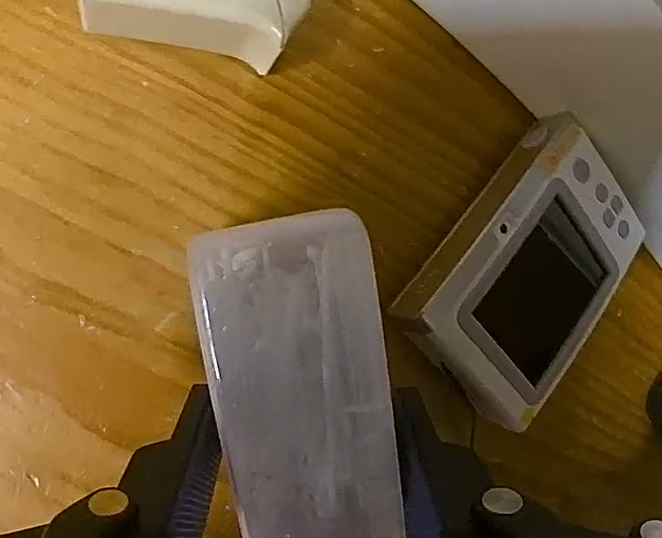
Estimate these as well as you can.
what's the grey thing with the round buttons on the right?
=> a small device with a dark screen
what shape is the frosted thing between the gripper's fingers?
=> it's a long rectangle with rounded corners.
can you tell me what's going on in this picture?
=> a black gripper is around a cloudy, see-through object above a wooden surface, with a small grey gadget with a screen off to the right.
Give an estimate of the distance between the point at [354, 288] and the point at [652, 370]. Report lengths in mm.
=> distance from the point at [354, 288] to the point at [652, 370] is roughly 188 mm
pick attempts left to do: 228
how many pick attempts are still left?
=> there are 228 pick attempts left.
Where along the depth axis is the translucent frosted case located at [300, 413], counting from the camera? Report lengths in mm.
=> Looking through the camera, the translucent frosted case located at [300, 413] is about 94 mm away.
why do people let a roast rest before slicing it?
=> resting helps the meat hold on to its juices when you cut it.
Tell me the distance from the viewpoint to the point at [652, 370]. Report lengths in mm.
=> Relative to the camera, the point at [652, 370] sits at a depth of 210 mm.
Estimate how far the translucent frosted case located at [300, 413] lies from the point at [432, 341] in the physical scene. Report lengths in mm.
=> The estimated distance from the translucent frosted case located at [300, 413] to the point at [432, 341] is 58 mm.
